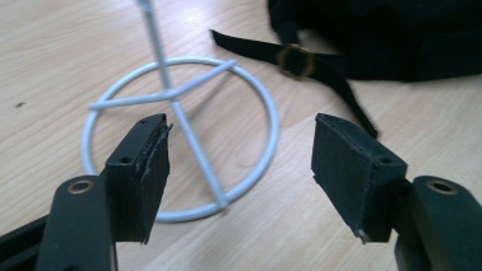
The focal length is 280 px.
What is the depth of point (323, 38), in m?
0.24
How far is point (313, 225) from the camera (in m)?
0.15
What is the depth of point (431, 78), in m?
0.20
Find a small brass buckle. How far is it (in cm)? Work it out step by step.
Position in the image: (291, 47)
Opposite edges: (278, 62), (314, 62)
Apparent span = 314 - 278 = 36 px
Actual span ≈ 2.7 cm
Distance = focal length * actual span / apparent span = 280 * 2.7 / 36 = 21.0 cm
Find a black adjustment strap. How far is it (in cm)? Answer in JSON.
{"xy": [300, 64], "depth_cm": 21.7}
